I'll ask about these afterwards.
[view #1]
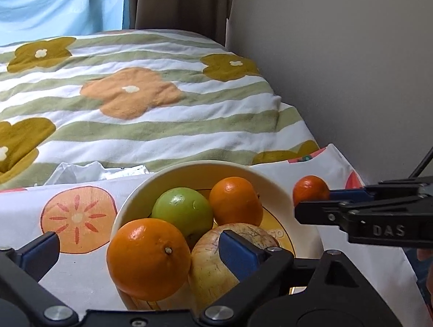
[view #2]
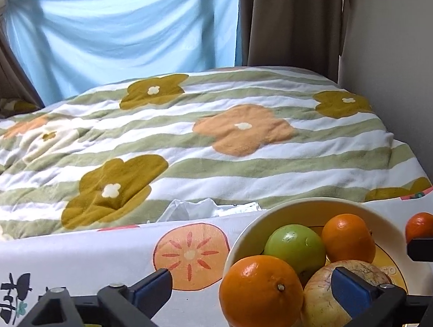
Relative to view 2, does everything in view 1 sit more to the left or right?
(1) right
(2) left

2

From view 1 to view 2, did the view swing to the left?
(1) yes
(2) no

1

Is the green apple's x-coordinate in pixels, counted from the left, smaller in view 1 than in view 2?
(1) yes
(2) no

1

